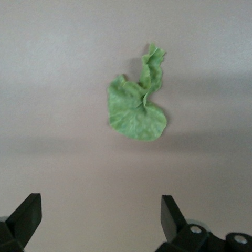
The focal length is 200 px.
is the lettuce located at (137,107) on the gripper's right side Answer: yes
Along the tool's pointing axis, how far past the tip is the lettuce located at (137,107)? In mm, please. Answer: 168 mm along the approach axis.
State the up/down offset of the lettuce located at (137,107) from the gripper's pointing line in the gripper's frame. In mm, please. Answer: A correction of 81 mm up.
